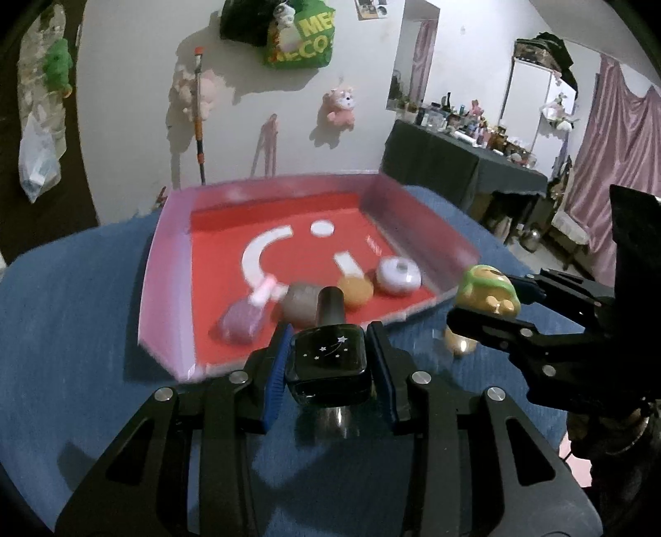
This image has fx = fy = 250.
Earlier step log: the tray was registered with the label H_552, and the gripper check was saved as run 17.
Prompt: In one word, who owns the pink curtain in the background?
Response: Unknown

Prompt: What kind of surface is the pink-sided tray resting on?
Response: A blue cloth-covered surface

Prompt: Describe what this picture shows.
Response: A black gripper holds a small dark bottle in front of a pink-sided tray with a red base and several small items in it, while another gripper on the right holds a green and gold object in a room with a pink curtain.

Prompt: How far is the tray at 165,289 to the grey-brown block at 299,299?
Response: Straight line: 125 mm.

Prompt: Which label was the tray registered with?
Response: The tray was registered with the label H_552.

